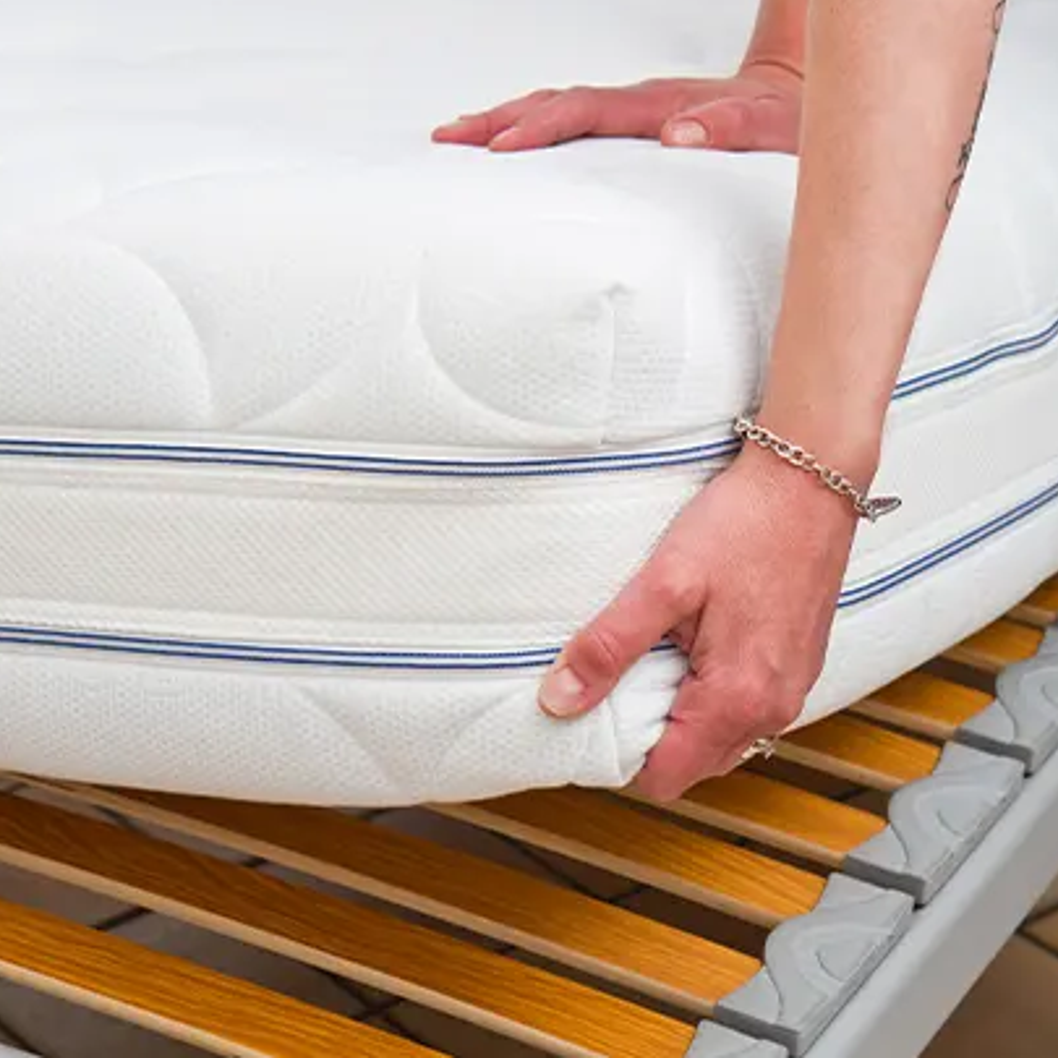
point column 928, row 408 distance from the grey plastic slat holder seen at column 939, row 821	0.19 m
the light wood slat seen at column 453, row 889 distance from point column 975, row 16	0.43 m
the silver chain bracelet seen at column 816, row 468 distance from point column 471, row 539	0.14 m
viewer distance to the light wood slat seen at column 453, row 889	1.39 m
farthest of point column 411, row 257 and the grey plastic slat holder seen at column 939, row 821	the grey plastic slat holder seen at column 939, row 821
